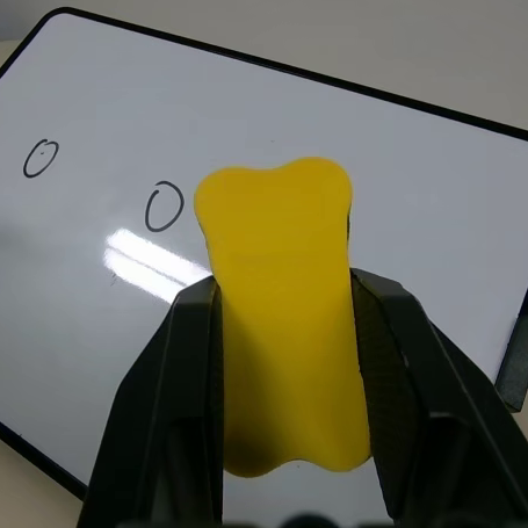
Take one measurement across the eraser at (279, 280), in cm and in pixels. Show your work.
True span ~ 6.2 cm
Edges: (271, 168), (292, 460)
Apparent span = sqrt((292 - 271)**2 + (460 - 168)**2) = 293 px
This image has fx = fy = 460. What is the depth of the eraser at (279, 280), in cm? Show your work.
Distance = focal length * true span / apparent span = 460 * 6.2 / 293 = 9.7 cm
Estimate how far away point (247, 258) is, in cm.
9.7
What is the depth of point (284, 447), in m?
0.09
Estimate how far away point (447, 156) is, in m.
0.19
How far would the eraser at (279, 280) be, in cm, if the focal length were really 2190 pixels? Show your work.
Distance = focal length * true span / apparent span = 2190 * 6.2 / 293 = 46.3 cm
